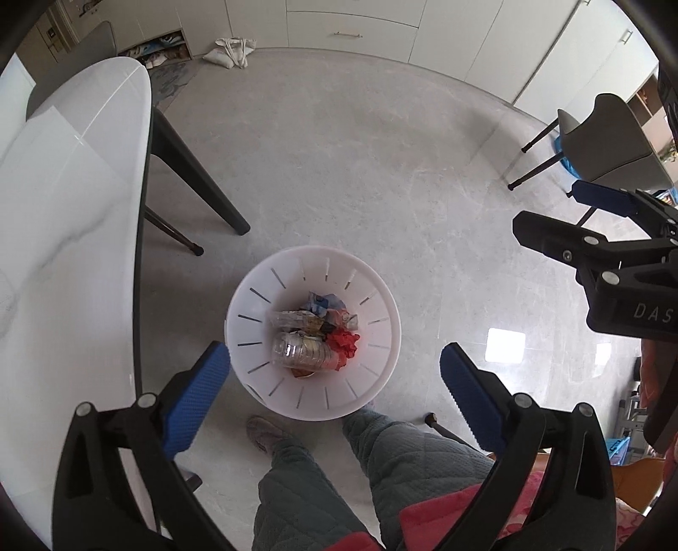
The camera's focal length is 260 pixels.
Does this frame include the white bin? Answer yes or no. yes
